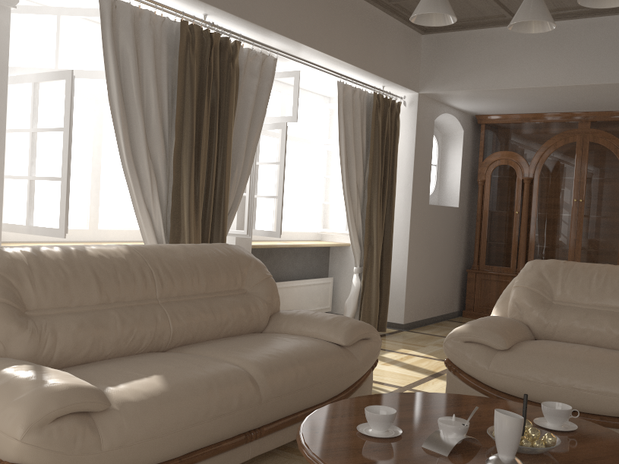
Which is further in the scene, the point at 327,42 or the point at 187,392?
the point at 327,42

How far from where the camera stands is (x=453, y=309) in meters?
7.58

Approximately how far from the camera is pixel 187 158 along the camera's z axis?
4056 mm

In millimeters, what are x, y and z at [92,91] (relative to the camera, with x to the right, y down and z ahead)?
(-1478, -956, 4614)

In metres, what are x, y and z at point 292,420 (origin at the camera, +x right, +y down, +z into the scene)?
(-0.08, 0.82, 2.93)

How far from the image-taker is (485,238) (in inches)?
298

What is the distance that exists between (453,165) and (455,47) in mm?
1630

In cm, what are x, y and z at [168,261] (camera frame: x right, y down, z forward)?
(-66, 14, 320)

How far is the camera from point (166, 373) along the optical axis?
249 centimetres

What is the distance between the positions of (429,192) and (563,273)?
2.99m

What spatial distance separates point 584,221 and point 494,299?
1.28 meters

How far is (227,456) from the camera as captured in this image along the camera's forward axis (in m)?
2.62

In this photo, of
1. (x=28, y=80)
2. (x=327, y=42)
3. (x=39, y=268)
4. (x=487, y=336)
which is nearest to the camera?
(x=39, y=268)

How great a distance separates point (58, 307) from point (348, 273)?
4486 millimetres

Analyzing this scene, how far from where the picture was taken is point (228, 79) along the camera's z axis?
4.38 meters

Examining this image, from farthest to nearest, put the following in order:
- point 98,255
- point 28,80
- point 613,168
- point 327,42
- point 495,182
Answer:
1. point 495,182
2. point 613,168
3. point 327,42
4. point 28,80
5. point 98,255

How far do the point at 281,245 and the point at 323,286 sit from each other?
105 cm

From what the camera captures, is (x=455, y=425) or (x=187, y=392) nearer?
(x=455, y=425)

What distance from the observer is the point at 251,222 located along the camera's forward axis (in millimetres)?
5051

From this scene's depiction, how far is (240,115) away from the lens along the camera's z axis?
4.64 meters

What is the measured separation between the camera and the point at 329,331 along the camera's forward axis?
3.39 meters

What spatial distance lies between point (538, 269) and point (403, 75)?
2777 mm

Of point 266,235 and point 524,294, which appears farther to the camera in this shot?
point 266,235
